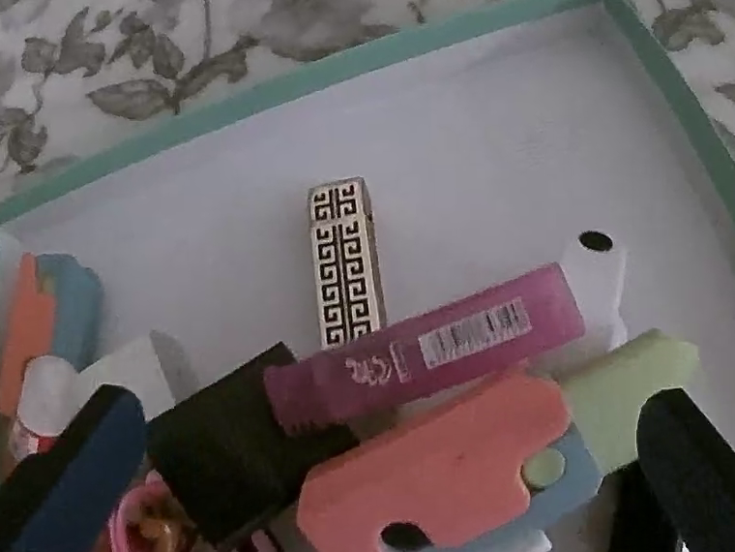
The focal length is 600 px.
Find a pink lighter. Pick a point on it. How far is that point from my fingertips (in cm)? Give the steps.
Where the fingertips would meet: pixel (389, 380), depth ~ 12.9 cm
Pink lighter: pixel (469, 339), depth ~ 13.6 cm
Ahead = object depth - fingertip depth = 13.6 - 12.9 = 0.7 cm
Right of the fingertips ~ 1.9 cm
Down from the fingertips ~ -0.8 cm
Distance = sqrt(ahead**2 + right**2 + down**2) = sqrt(0.7**2 + 1.9**2 + (-0.8)**2) = 2.2 cm
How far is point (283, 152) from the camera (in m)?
0.233
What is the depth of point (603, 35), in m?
0.222
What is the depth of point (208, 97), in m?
0.255
